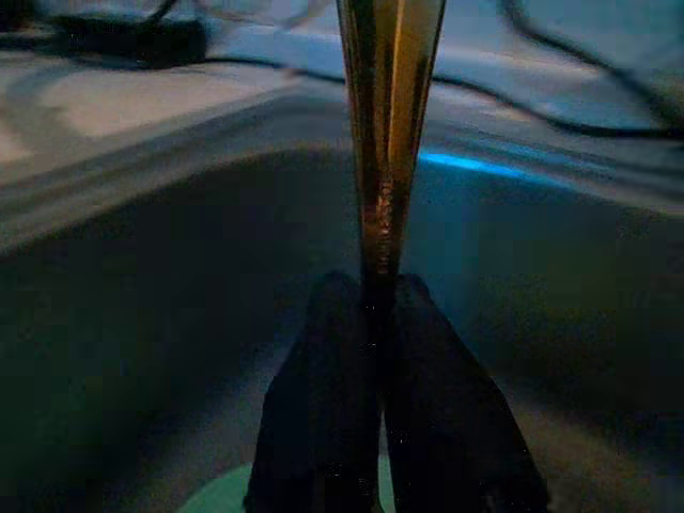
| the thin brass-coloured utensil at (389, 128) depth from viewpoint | 6.5 centimetres. |
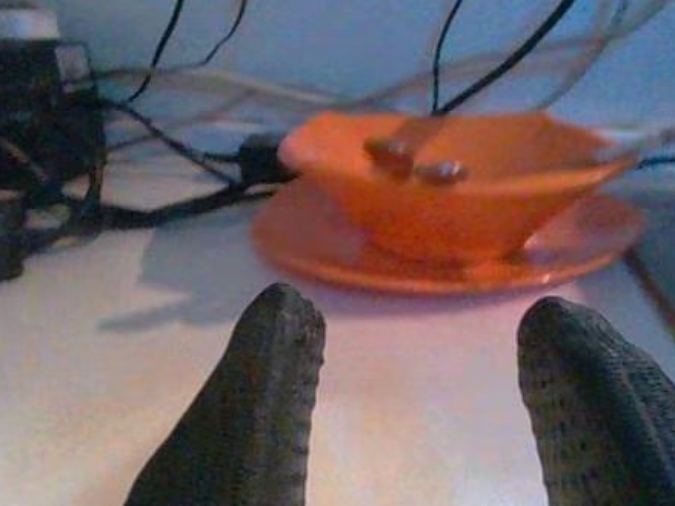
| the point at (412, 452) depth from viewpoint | 19.7 centimetres. |
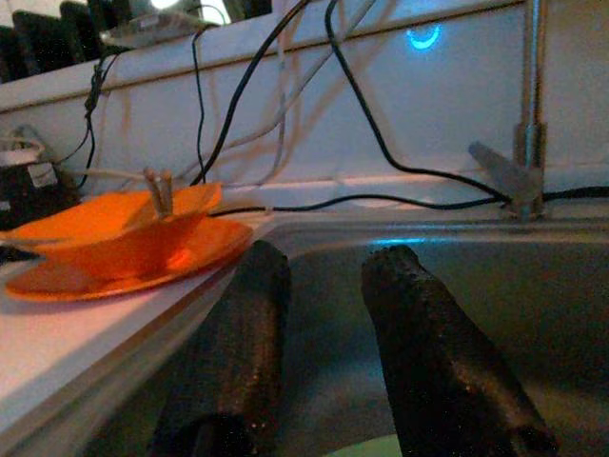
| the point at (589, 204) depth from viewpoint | 36.7 centimetres. |
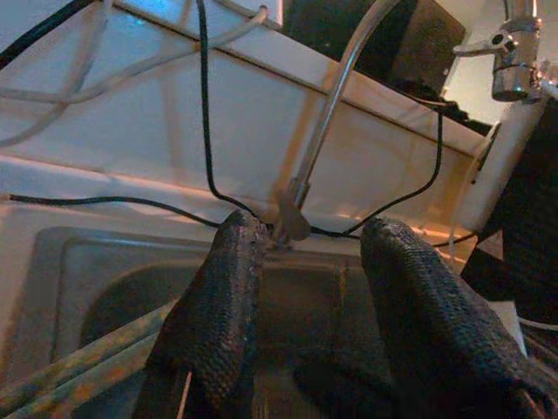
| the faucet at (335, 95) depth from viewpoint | 39.3 centimetres. |
